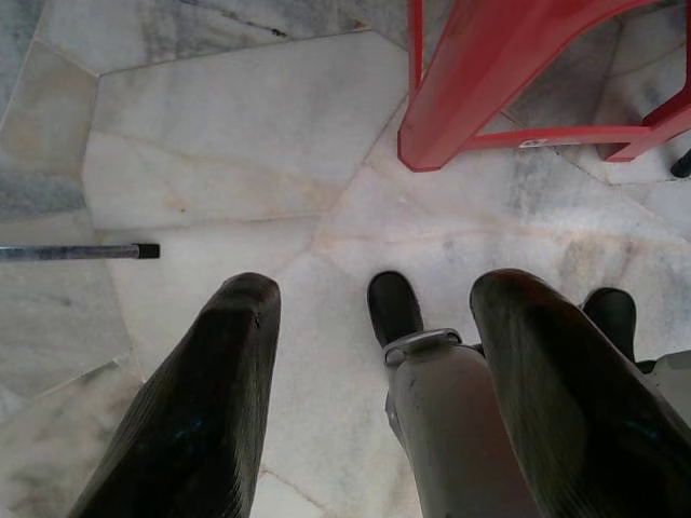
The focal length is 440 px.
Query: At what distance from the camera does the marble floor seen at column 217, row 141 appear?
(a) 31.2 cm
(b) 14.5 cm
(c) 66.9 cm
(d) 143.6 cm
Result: c
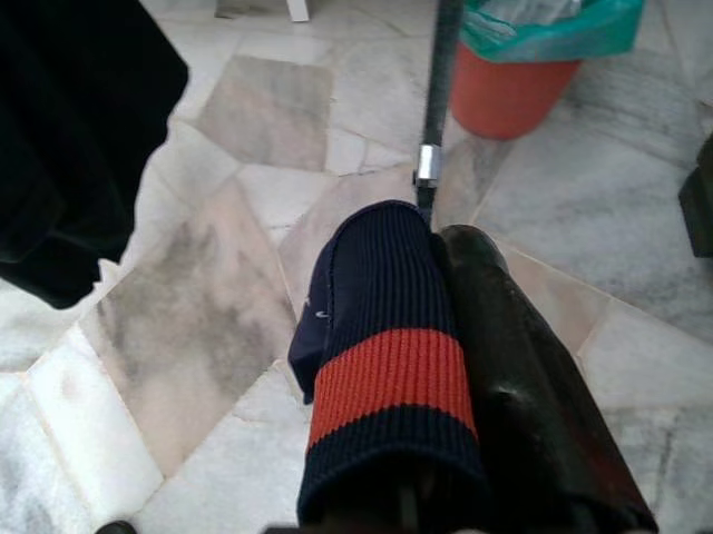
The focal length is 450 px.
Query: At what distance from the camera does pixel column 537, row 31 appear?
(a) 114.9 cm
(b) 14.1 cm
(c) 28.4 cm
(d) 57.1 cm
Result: d
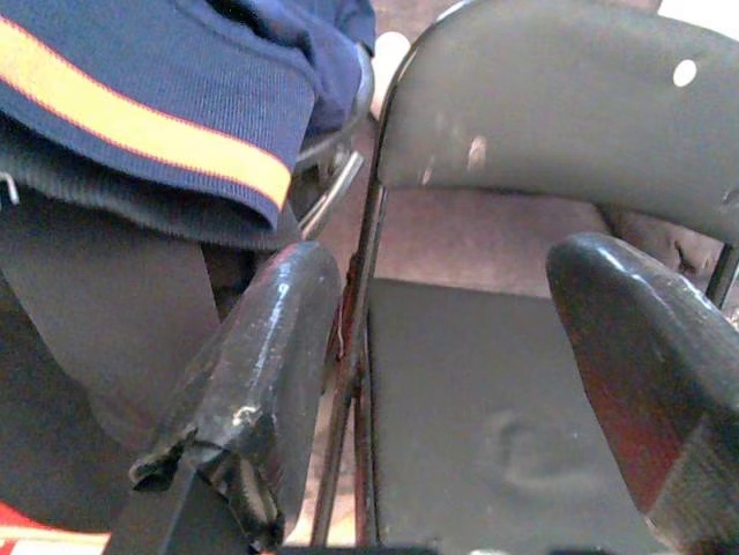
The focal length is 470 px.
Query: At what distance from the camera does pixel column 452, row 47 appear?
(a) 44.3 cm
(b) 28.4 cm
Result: a
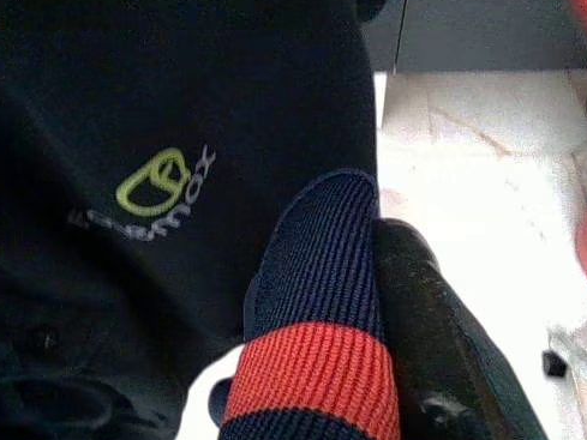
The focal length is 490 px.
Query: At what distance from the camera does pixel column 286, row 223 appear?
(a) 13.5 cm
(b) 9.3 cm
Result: b
